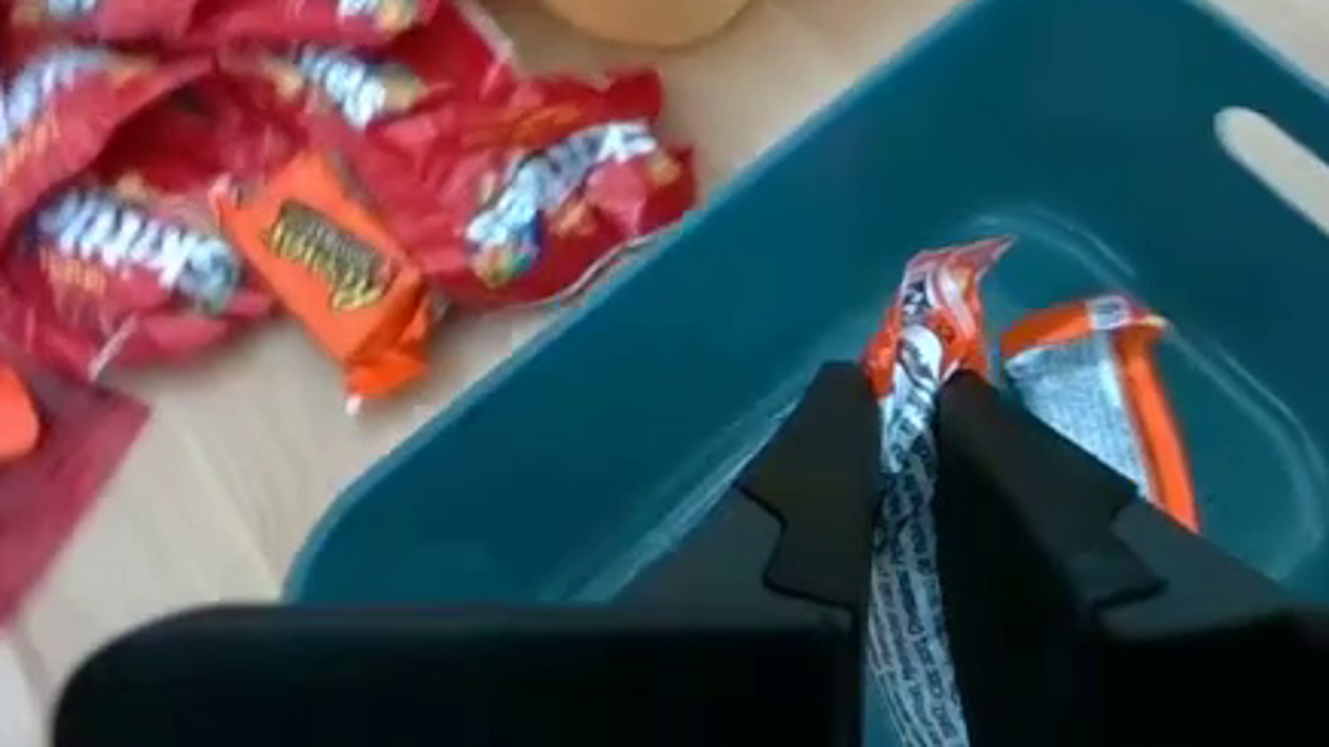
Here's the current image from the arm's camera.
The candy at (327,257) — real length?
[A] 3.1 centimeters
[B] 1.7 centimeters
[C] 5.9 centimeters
C
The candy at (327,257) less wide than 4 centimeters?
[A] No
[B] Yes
B
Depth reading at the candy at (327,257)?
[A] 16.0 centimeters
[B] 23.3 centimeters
B
